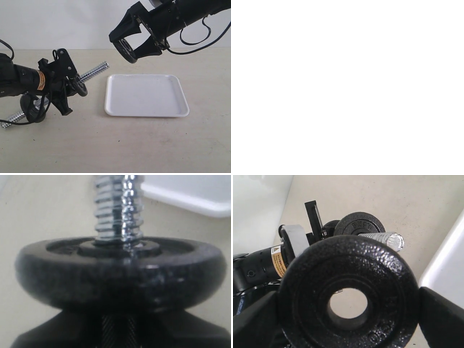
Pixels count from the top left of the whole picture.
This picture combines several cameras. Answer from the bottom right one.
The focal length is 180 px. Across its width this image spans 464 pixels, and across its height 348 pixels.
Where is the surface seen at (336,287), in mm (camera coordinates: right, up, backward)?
(-7, -22, -113)

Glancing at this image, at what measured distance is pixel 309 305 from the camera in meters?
0.11

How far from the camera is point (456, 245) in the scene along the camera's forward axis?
0.28 m

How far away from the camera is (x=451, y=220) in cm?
29.2

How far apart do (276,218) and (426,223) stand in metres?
0.73

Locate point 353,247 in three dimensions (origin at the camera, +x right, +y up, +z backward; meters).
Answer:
(0.003, 0.004, -0.106)

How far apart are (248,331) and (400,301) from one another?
0.08 metres

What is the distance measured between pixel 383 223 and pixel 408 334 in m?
0.31

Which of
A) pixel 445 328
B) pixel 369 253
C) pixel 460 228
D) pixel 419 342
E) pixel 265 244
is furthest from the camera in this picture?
pixel 265 244

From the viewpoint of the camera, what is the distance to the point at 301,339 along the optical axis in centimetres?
11.4

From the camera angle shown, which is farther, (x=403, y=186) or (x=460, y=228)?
(x=403, y=186)

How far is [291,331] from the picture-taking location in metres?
0.11

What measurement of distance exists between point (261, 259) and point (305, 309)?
0.19 meters

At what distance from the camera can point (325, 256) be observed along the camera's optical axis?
107 mm

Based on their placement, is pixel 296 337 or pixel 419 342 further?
pixel 419 342

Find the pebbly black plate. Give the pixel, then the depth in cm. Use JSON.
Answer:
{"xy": [352, 265], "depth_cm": 10.9}

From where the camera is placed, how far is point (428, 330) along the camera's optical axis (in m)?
0.10

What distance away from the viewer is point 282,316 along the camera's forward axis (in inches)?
4.45
